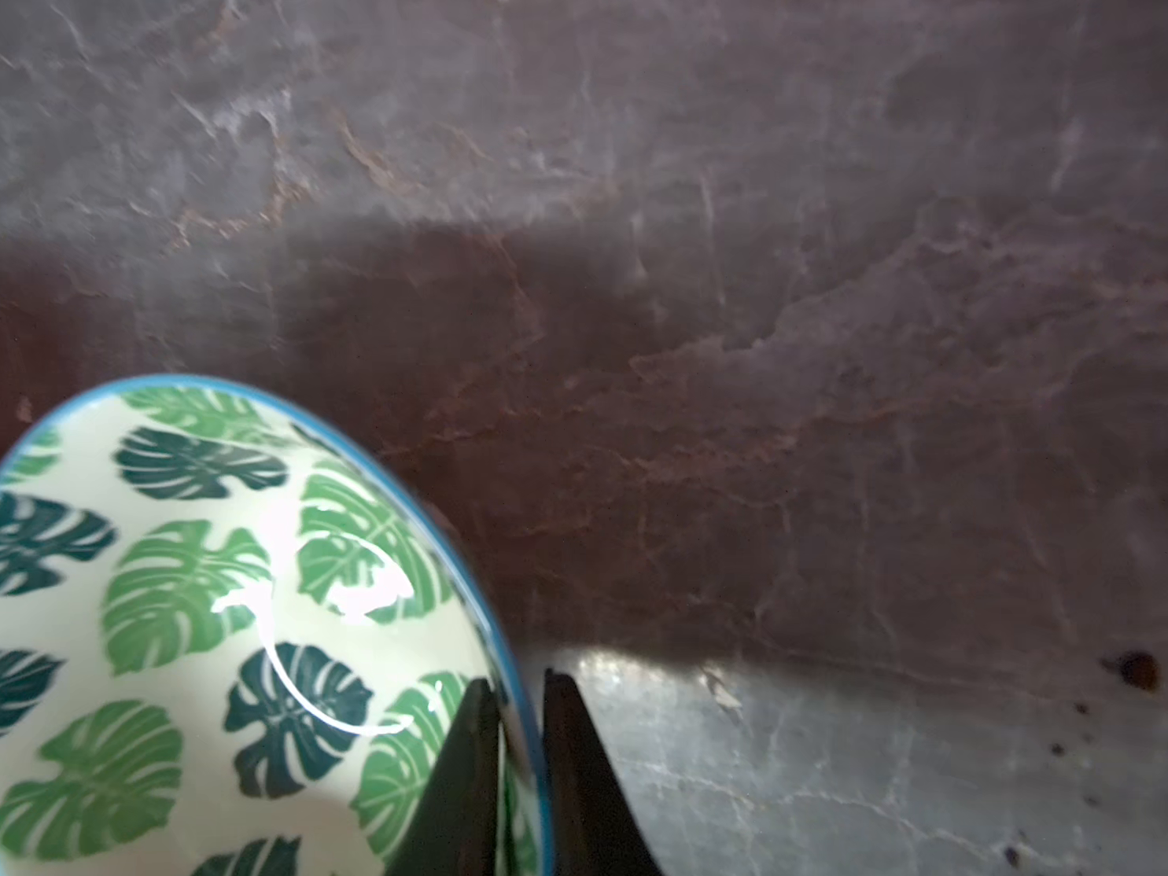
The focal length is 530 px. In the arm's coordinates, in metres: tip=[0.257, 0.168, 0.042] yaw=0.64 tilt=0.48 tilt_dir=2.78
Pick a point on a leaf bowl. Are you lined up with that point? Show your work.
Leaf bowl: at (221, 631)
Spot straight below the gripper: (555, 622)
Offset right in the image: about -0.085 m
Offset up in the image: about -0.007 m
Image right, in the arm's axes = (cos(yaw), sin(yaw)) = (cos(0.64), sin(0.64)) = (0.802, 0.597)
Image up, in the arm's axes = (-sin(yaw), cos(yaw)) = (-0.597, 0.802)
Move = offset right * image right + offset up * image up = -0.085 * (0.802, 0.597) + (-0.007) * (-0.597, 0.802) = (-0.064, -0.056) m
Target = tip + move = (0.257, 0.168) + (-0.064, -0.056) = (0.193, 0.112) m
Distance to move = sqrt((-0.064)^2 + (-0.056)^2) = 0.085 m
Lined up (within 0.02 m)? 0.085 >= 0.02, so no
